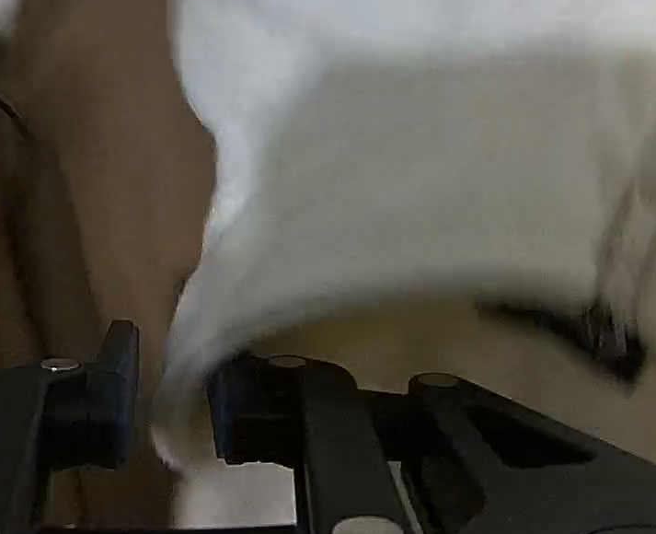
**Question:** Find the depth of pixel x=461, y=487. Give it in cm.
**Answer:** 7.7 cm

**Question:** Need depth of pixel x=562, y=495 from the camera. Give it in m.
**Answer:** 0.069 m

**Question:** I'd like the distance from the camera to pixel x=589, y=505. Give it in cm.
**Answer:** 6.7 cm

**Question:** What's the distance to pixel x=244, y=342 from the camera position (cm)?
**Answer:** 13.0 cm

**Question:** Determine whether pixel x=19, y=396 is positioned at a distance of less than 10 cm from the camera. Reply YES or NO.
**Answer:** YES

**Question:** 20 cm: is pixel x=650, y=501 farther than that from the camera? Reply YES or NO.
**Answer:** NO

